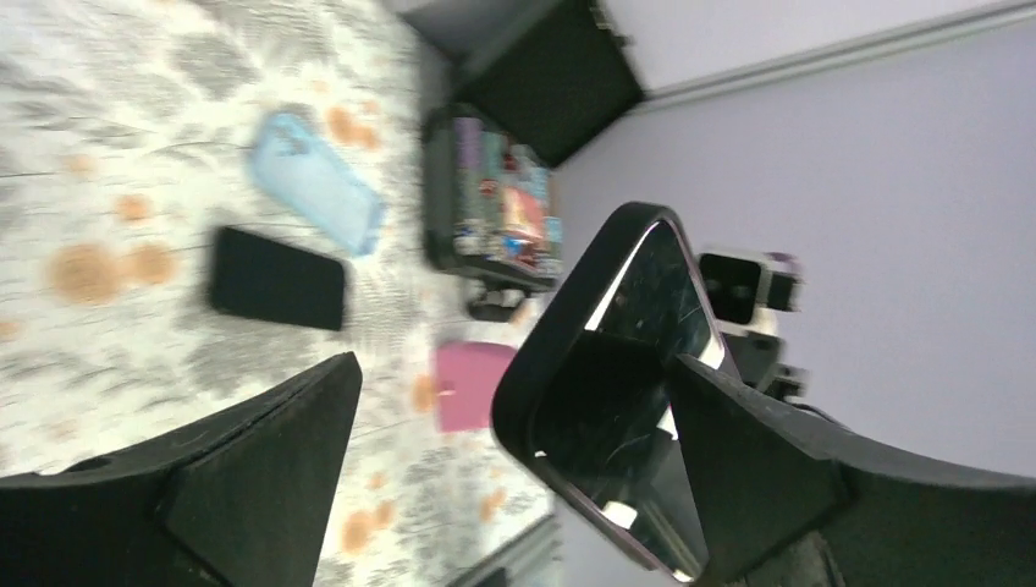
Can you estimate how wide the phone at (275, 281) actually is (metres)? 0.07 metres
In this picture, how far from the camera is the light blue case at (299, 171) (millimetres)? 486 millimetres
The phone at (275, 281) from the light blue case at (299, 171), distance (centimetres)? 11 centimetres
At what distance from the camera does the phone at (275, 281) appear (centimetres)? 45 centimetres
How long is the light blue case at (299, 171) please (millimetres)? 155 millimetres
